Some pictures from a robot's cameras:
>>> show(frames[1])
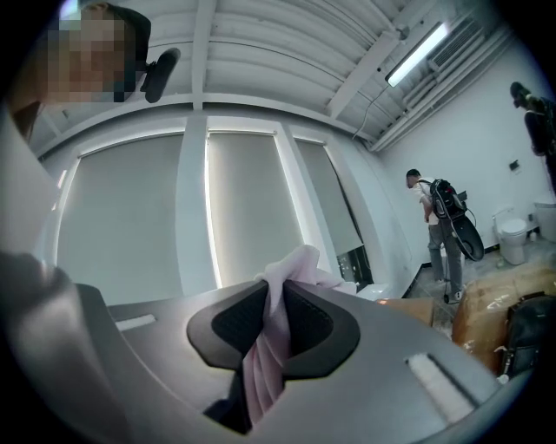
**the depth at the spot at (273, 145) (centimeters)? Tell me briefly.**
The depth of the spot at (273, 145) is 140 cm.

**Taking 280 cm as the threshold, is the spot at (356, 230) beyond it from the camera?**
No.

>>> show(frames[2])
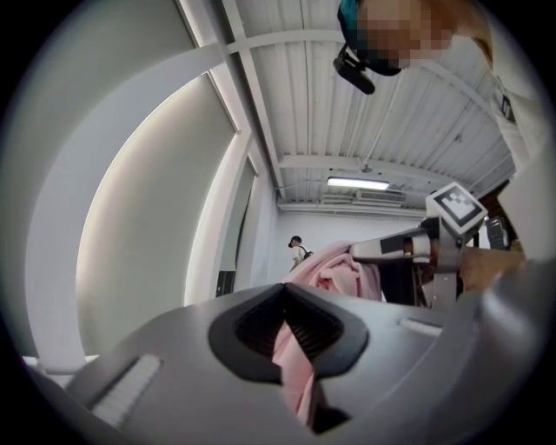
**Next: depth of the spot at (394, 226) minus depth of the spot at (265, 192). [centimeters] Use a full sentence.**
The difference in camera distance, the spot at (394, 226) minus the spot at (265, 192), is 65 cm.

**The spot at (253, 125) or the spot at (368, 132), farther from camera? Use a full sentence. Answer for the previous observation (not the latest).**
Of the spot at (253, 125) and the spot at (368, 132), the camera is farther from the spot at (368, 132).

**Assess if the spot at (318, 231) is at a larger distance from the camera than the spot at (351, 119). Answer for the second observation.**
Yes.

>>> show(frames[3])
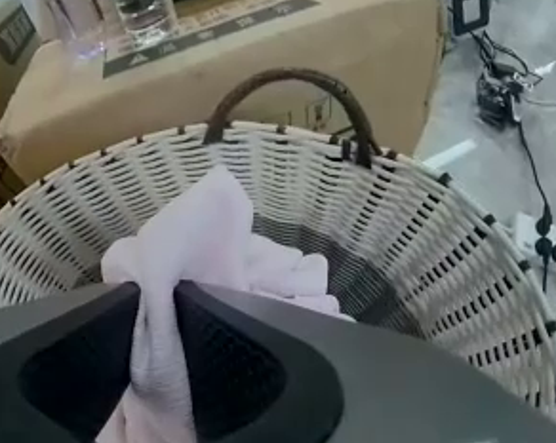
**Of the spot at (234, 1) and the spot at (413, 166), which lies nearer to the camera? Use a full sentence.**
Of the spot at (234, 1) and the spot at (413, 166), the lower depth value goes to the spot at (413, 166).

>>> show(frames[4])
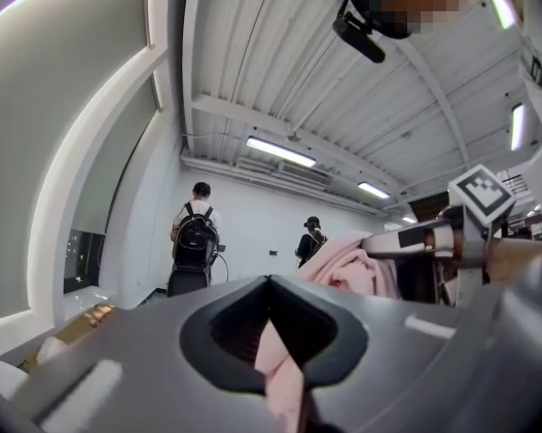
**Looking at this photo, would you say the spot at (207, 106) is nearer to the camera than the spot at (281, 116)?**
Yes.

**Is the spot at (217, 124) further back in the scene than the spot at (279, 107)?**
Yes.

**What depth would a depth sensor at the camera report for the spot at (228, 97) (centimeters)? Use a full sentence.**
The picture puts the spot at (228, 97) at a depth of 156 cm.

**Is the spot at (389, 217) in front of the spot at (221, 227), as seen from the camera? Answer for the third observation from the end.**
No.

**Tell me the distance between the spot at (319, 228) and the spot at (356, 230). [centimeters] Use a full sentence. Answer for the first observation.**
The Euclidean distance from the spot at (319, 228) to the spot at (356, 230) measures 83 cm.

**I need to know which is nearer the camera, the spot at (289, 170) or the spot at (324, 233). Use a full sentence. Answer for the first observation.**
Depth-wise, of the spot at (289, 170) and the spot at (324, 233), the nearer is the spot at (324, 233).

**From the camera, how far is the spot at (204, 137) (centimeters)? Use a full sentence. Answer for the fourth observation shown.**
Measured from the camera, the spot at (204, 137) is 228 cm away.

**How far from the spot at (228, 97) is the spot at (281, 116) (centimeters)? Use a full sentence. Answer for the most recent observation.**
Taking depth into account, the spot at (281, 116) and the spot at (228, 97) are 74 cm apart.

